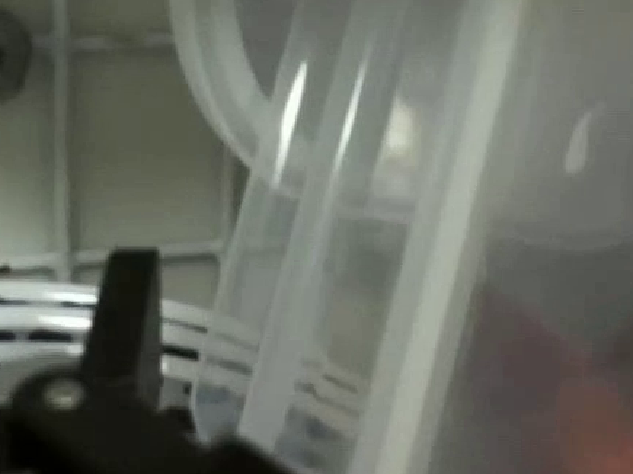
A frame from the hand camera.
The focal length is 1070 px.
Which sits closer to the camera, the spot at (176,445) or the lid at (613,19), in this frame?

spot at (176,445)

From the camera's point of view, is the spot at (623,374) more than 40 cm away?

No

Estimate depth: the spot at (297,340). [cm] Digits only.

18.3

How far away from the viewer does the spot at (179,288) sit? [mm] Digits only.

222

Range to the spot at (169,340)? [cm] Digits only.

18.9

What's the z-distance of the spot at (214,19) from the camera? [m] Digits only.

0.158

